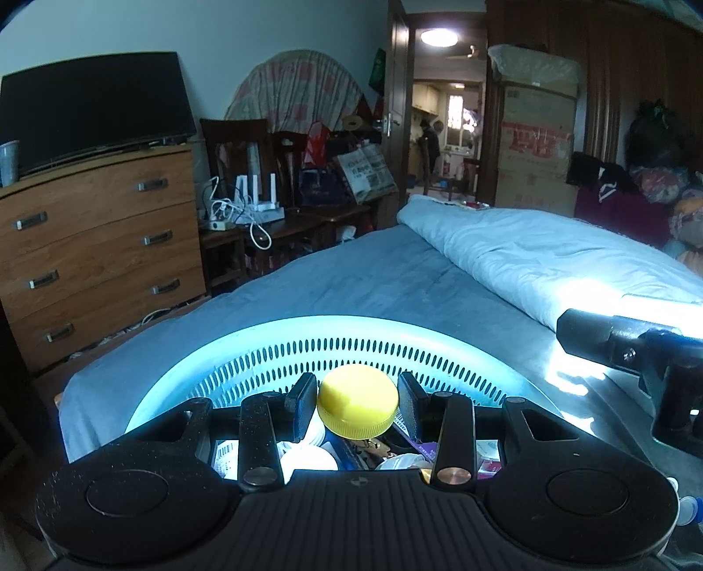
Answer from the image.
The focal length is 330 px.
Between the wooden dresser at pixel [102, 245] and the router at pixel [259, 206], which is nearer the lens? The wooden dresser, by the look of it.
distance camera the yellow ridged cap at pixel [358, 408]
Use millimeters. Somewhere near 125 mm.
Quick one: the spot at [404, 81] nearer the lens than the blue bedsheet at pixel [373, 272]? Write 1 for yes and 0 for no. 0
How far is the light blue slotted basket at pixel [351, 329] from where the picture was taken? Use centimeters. 35.2 cm, roughly.
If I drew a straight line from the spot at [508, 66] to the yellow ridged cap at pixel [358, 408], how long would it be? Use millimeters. 1930 mm or so.
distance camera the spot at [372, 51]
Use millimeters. I'd say 2163 mm.
